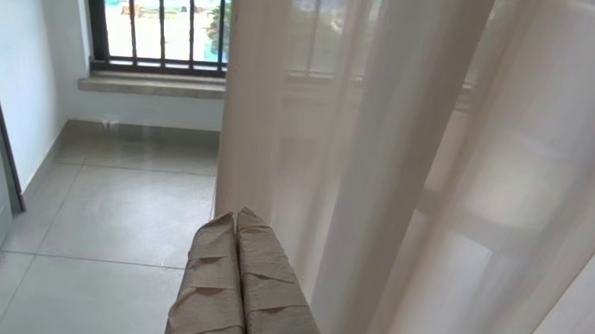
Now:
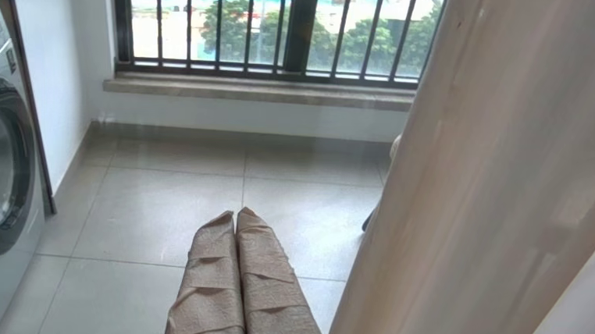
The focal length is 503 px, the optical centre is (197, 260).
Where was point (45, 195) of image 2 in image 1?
[13, 192]
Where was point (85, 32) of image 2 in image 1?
[59, 31]
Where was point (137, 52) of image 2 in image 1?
[113, 51]
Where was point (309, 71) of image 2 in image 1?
[285, 70]
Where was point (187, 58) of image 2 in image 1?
[162, 58]
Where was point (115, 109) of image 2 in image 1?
[90, 108]
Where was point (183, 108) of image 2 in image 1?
[158, 107]
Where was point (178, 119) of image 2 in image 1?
[154, 117]
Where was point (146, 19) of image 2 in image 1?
[121, 18]
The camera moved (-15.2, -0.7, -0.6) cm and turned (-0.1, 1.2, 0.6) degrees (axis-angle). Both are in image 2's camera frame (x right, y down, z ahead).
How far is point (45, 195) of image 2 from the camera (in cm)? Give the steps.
In image 1: (13, 192)
Lens distortion: small
With the camera's turn undone = (13, 192) rotated by (0.1, -1.2, -0.6) degrees = (0, 193)
Parallax in x = 0 - 45 = -45 px
Pixels from centre = 0 - 197 = -197 px
Depth = (focal length × move right - pixels from centre × move ahead) / parallax = (503 × (-15.2) - (-197) × (-0.6)) / (-45) = (-7645.6 - 118.2) / (-45) = -7763.8 / (-45) = 172.5 cm
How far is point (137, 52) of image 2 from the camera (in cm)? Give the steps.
In image 1: (113, 51)
Lens distortion: small
With the camera's turn undone = (113, 51) rotated by (0.1, -1.2, -0.6) degrees = (100, 50)
Parallax in x = 100 - 137 = -37 px
Pixels from centre = 100 - 197 = -97 px
Depth = (focal length × move right - pixels from centre × move ahead) / parallax = (503 × (-15.2) - (-97) × (-0.6)) / (-37) = (-7645.6 - 58.2) / (-37) = -7703.8 / (-37) = 208.2 cm
